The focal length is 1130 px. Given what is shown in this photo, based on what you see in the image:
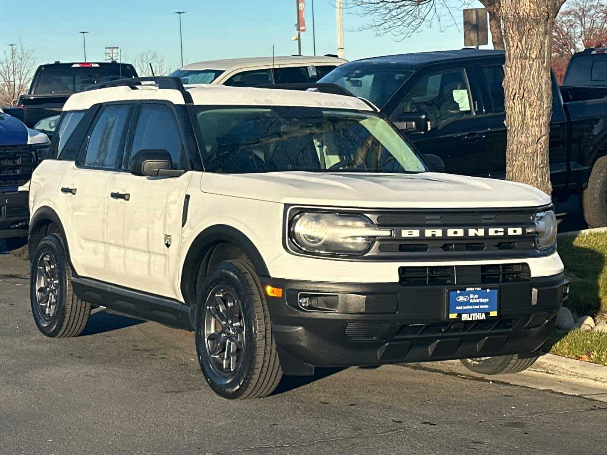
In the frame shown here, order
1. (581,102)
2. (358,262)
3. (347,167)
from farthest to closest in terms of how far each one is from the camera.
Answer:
(581,102) → (347,167) → (358,262)

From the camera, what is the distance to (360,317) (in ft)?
18.8

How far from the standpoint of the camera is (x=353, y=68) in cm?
1249

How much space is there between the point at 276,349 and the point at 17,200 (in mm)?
6133

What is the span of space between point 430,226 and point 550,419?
3.98 feet

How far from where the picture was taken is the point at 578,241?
1134cm

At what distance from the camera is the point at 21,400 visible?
252 inches

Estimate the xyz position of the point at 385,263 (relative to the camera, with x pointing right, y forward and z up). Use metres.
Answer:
(0.42, 5.78, -0.18)

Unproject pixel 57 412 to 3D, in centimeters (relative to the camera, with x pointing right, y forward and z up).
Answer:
(-134, 613, -100)

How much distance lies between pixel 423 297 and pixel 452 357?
0.50 meters

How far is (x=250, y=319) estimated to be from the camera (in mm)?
6012

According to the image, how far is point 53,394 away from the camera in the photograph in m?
6.55

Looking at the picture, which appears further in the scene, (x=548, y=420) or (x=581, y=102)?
(x=581, y=102)

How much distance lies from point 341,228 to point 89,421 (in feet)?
5.47

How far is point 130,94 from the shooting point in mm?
7735

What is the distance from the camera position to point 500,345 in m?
6.22

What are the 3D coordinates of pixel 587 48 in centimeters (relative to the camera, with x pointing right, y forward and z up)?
(505, 2006, 318)

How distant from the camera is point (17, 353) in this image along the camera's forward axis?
773 centimetres

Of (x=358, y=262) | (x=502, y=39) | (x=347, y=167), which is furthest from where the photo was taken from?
(x=502, y=39)

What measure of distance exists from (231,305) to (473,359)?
65.3 inches

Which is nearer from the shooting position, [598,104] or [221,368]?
[221,368]

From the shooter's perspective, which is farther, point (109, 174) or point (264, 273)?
point (109, 174)

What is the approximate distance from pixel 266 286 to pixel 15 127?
6888 millimetres
